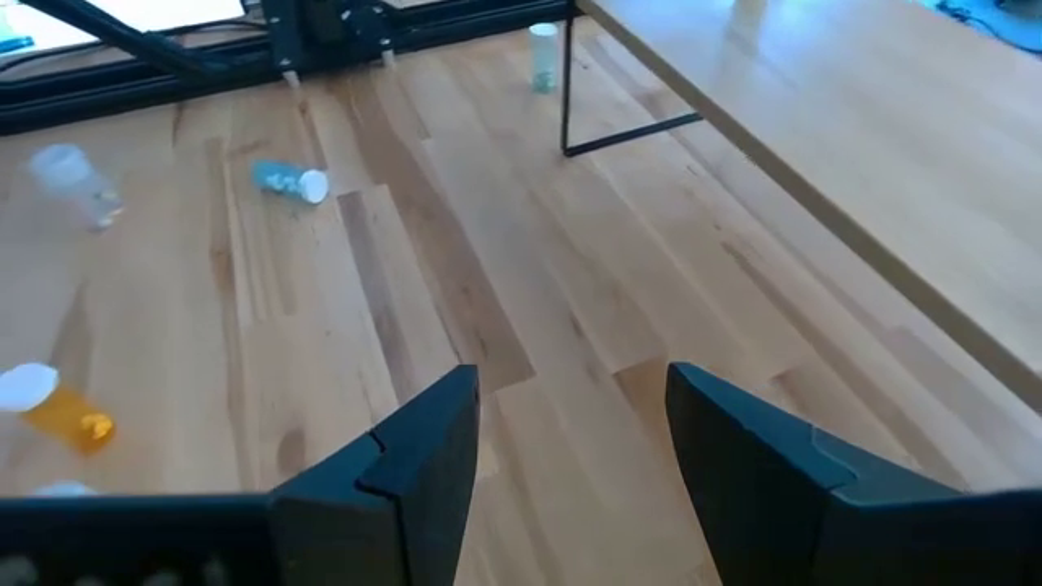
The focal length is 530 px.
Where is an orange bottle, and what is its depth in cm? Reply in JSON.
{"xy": [49, 404], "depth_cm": 27.4}
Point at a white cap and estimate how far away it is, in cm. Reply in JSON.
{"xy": [30, 380], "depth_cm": 27.2}
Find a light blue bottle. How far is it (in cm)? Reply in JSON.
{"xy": [302, 184], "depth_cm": 43.6}
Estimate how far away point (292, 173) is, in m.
0.447
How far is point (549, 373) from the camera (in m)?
0.342
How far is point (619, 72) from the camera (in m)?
0.578
